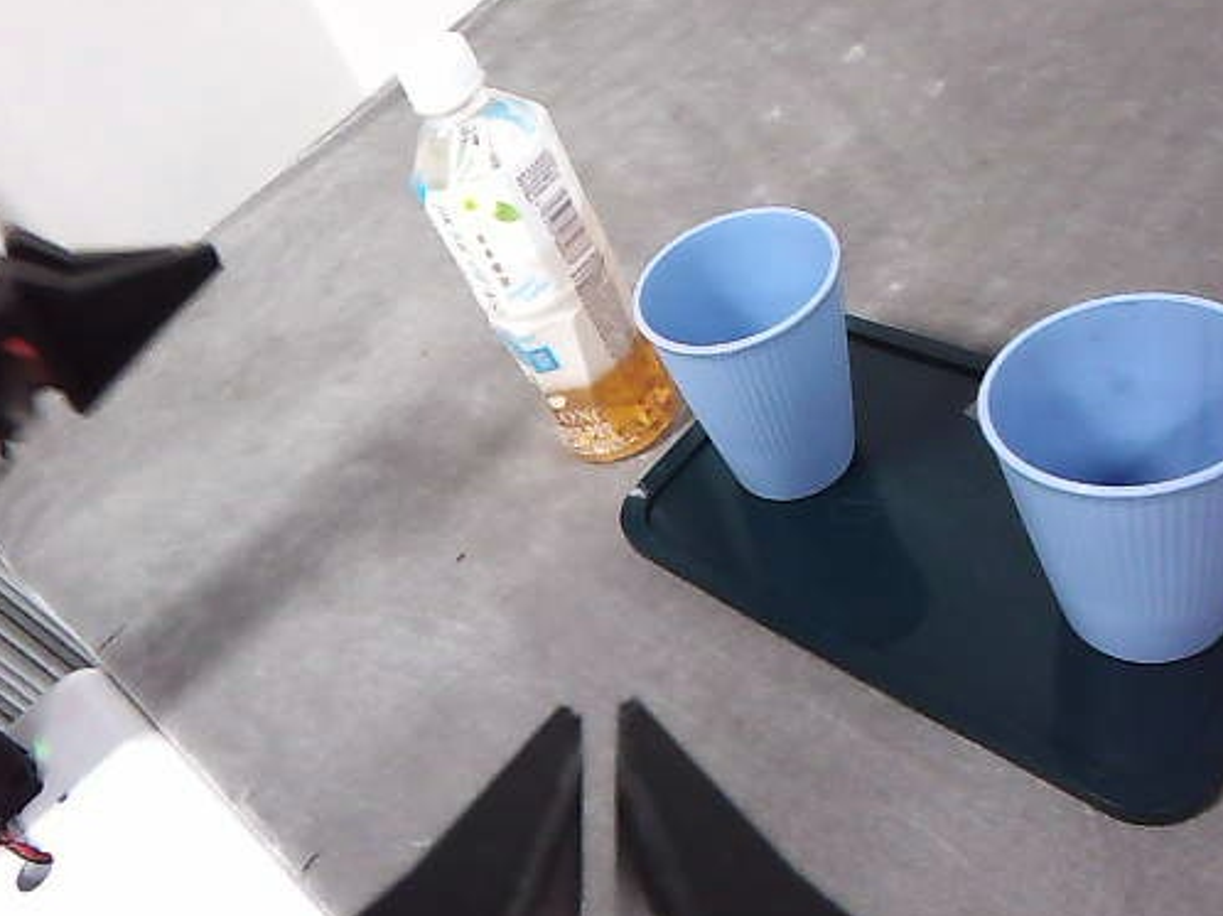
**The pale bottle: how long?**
Based on the photo, the length of the pale bottle is estimated at 20.9 centimetres.

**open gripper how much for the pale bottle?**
The true width of the pale bottle is 6.6 centimetres.

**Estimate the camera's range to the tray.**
The depth of the tray is 43.5 centimetres.

